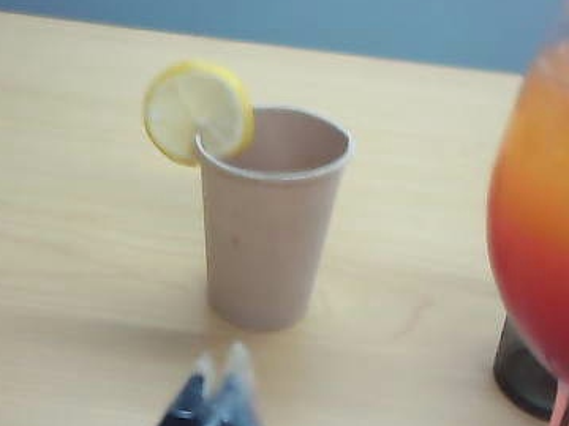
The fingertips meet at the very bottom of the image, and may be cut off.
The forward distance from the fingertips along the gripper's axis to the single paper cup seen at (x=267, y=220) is 18.8 centimetres.
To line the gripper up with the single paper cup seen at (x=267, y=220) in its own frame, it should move 0.2 centimetres to the right and 11.2 centimetres down.
